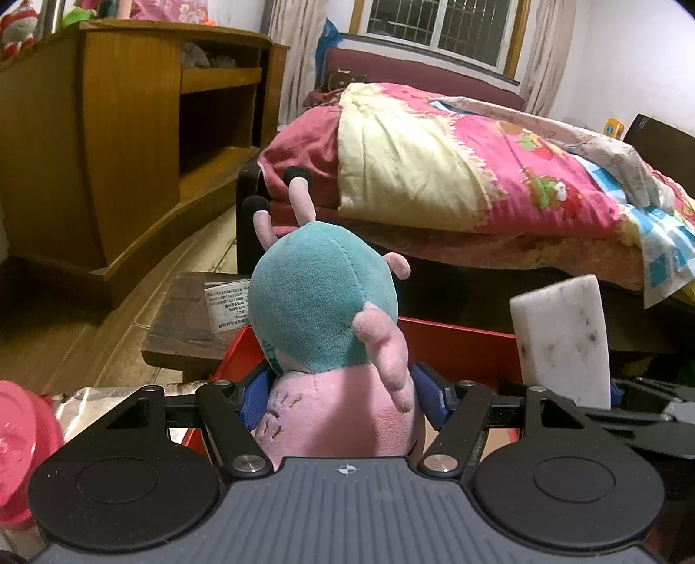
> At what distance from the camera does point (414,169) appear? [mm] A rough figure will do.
363 millimeters.
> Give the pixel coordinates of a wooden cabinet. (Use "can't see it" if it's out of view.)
(130,143)
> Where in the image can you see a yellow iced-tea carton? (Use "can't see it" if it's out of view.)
can't see it
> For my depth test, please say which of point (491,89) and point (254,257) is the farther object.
Point (491,89).
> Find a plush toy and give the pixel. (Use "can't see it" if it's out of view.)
(323,326)
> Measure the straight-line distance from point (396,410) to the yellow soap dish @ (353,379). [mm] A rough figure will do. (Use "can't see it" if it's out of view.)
can't see it
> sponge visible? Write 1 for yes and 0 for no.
1
